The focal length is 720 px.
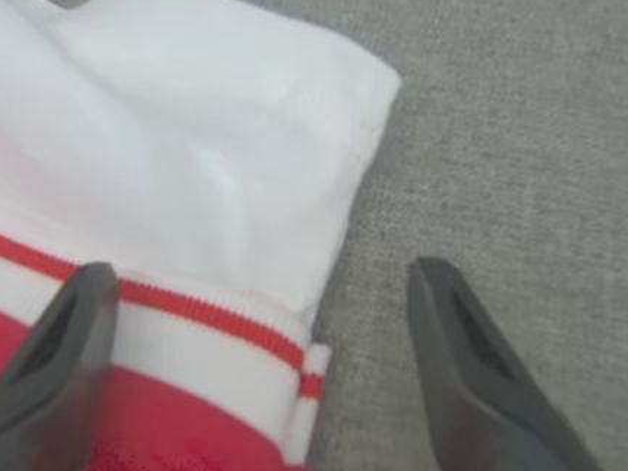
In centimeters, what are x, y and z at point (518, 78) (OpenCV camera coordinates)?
(3.3, -2.6, 11.9)

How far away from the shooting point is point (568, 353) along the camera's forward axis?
10.1 centimetres

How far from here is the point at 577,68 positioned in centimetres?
11.9

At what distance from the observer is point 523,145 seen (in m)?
0.11

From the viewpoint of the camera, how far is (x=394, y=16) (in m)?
0.13

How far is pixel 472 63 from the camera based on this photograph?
12.1 cm

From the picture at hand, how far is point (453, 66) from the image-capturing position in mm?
121

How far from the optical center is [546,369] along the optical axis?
10.1 cm

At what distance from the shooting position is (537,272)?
0.348ft

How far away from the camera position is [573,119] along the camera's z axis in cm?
11.5
